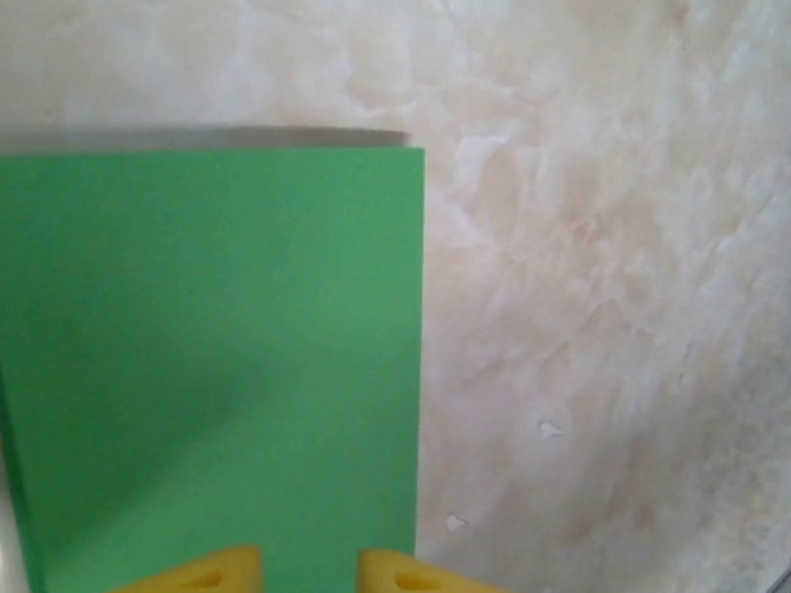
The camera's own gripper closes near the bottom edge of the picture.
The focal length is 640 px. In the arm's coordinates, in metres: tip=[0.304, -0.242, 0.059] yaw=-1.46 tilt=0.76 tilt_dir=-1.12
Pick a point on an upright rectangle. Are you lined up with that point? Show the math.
Upright rectangle: at (202, 374)
Where the gripper would land, going straight down: (183, 498)
Gap right in the picture ≈ 0.005 m
Gap up in the picture ≈ 0.023 m
Picture right, in the arm's axes = (cos(yaw), sin(yaw)) = (cos(-1.46), sin(-1.46)) = (0.111, -0.994)
Picture up, in the arm's axes = (-sin(yaw), cos(yaw)) = (0.994, 0.111)
Move = gap right × picture right + gap up × picture up = 0.005 × (0.111, -0.994) + 0.023 × (0.994, 0.111) = (0.023, -0.002) m
Target = tip + move = (0.304, -0.242) + (0.023, -0.002) = (0.327, -0.244) m
Distance to move = √(0.023² + (-0.002)²) = 0.023 m
Lined up (within 0.02 m)? 0.023 ≥ 0.02, so no
